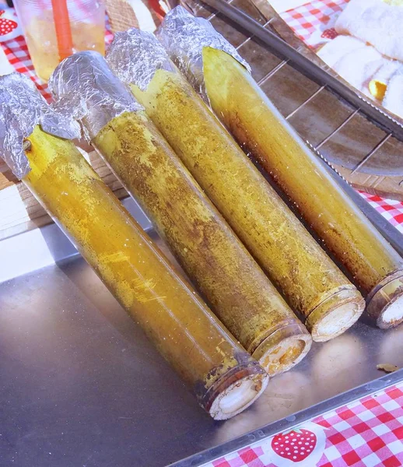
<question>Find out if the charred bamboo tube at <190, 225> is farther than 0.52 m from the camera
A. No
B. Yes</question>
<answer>B.</answer>
